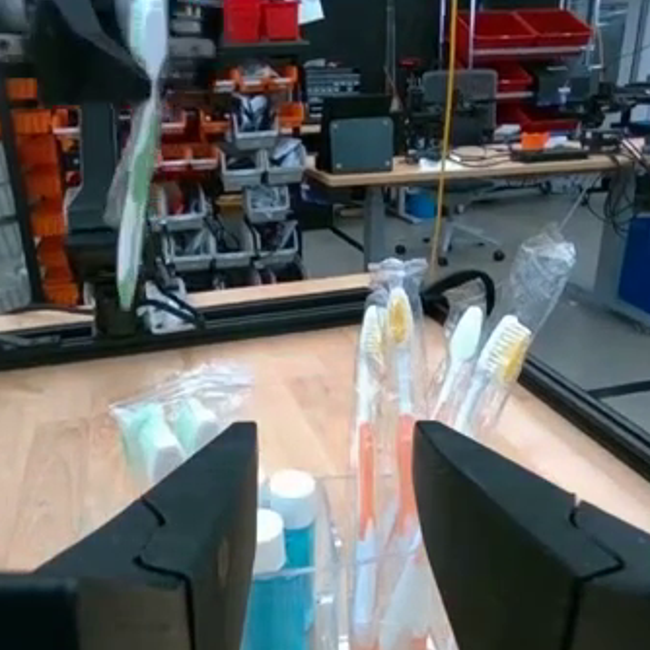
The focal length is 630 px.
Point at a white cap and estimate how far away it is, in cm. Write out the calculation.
Position in the image: (294, 487)
Opposite edges: (291, 469), (291, 528)
Apparent size = 528 - 469 = 59 px
Physical size ≈ 2.8 cm
Distance from the camera = focal length * physical size / apparent size = 630 * 2.8 / 59 = 29.9 cm
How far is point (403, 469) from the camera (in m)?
0.324
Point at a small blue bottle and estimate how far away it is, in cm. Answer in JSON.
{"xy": [277, 637], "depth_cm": 29.5}
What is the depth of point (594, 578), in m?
0.058
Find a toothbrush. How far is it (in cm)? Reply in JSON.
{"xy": [372, 324], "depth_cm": 34.3}
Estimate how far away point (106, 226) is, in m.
0.632
